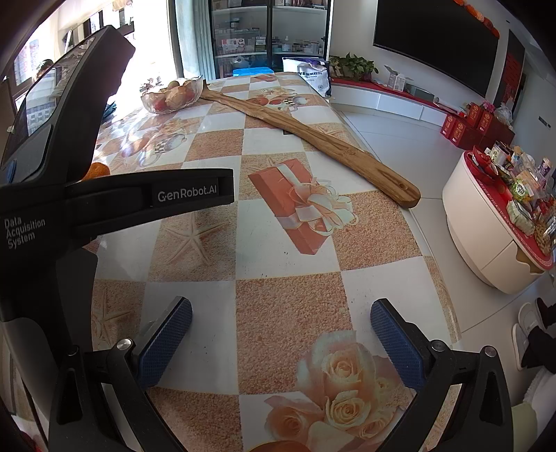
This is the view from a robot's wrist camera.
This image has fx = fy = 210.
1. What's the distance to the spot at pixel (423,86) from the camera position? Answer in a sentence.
I'd say 1.49 m.
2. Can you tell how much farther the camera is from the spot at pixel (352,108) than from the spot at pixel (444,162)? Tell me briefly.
Just about 0.34 m.
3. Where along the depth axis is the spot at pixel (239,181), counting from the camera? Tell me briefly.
Around 0.18 m.
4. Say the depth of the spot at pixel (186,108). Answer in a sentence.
I'd estimate 0.31 m.
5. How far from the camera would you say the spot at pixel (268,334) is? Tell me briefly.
Estimated at 0.11 m.
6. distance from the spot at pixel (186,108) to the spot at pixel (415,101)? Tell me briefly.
~2.22 m
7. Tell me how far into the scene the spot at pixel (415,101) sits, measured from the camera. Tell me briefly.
Depth: 1.49 m.
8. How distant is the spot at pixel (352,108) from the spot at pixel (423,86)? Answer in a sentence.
That's roughly 1.00 m.
